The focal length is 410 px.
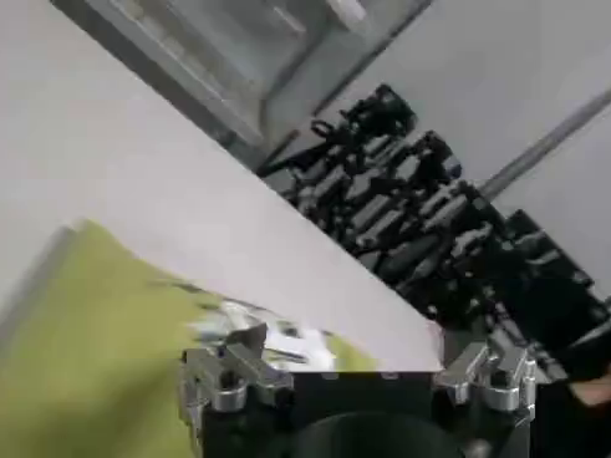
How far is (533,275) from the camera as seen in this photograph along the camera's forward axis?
144.9 cm

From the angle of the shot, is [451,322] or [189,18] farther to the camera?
[451,322]

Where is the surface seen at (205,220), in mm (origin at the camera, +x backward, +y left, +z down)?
(-412, 98, -8)

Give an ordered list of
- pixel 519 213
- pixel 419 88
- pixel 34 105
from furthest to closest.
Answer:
1. pixel 519 213
2. pixel 419 88
3. pixel 34 105

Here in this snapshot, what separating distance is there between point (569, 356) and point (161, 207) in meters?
1.964

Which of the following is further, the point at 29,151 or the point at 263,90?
the point at 263,90

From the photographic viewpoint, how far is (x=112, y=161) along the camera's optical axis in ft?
1.175

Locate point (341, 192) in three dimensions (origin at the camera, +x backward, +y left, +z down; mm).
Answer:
(-1131, -101, -101)

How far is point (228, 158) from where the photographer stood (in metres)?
0.574

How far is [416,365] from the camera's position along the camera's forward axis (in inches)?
23.56

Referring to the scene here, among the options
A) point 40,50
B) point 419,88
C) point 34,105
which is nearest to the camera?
point 34,105

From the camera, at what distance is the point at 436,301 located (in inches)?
58.64

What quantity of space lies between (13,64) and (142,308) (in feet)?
0.791

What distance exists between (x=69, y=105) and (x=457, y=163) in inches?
48.29

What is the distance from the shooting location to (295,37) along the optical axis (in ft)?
4.145

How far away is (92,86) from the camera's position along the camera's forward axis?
1.375 ft

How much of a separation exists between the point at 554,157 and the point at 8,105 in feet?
6.946

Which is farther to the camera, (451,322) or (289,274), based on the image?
(451,322)

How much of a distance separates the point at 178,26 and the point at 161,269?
1.033 metres

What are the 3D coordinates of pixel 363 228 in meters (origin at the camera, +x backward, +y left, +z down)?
(-1.380, -0.199, -0.002)

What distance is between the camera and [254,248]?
45.3 cm

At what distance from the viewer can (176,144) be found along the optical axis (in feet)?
1.568

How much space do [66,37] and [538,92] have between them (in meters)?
1.809
